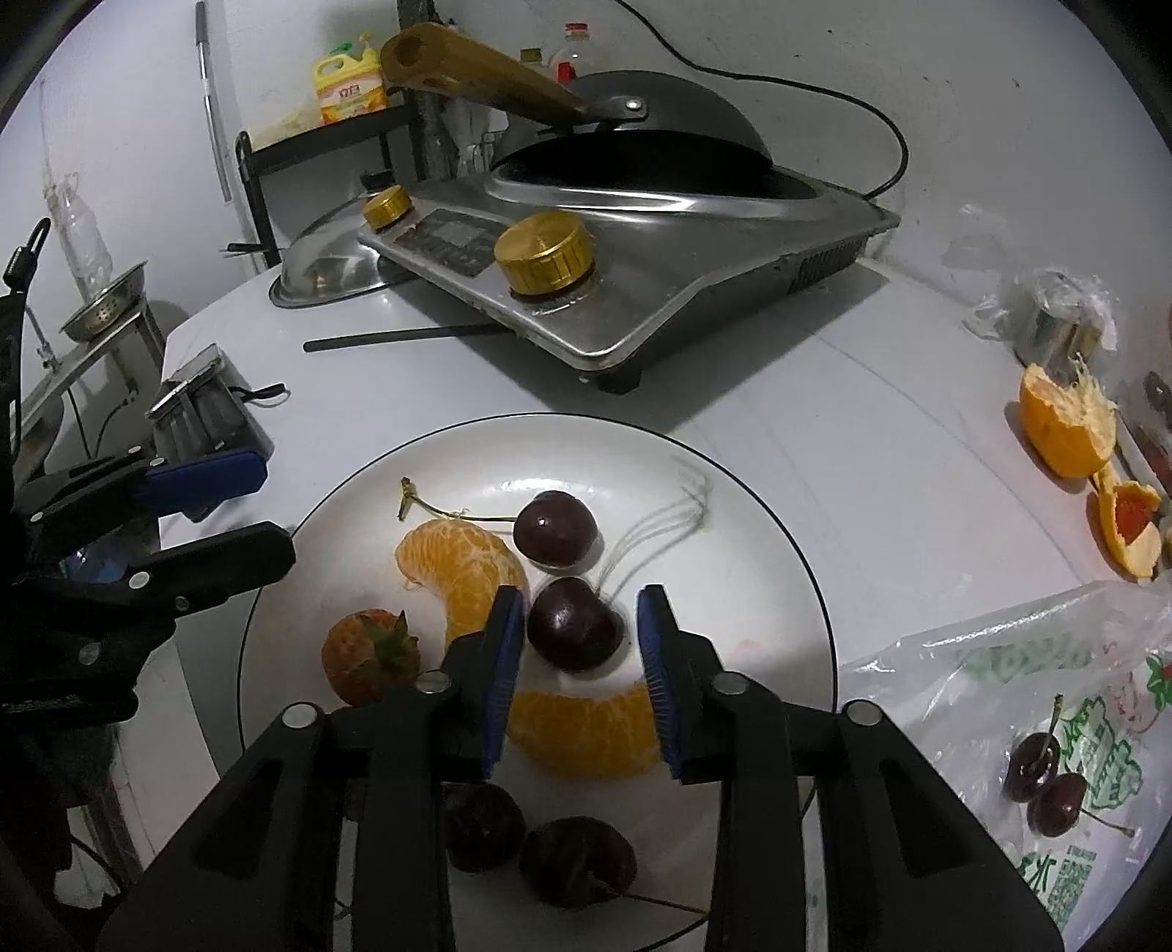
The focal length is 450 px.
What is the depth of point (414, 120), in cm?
66.8
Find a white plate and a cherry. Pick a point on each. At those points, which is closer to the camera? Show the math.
White plate: pixel (733, 513), depth ≈ 14.4 cm
Cherry: pixel (576, 623), depth ≈ 12.4 cm
Depths: 12.4 < 14.4
Closer: cherry
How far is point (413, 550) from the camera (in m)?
0.151
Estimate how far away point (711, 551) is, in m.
0.147
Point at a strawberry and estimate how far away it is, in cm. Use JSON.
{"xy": [367, 656], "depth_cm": 10.9}
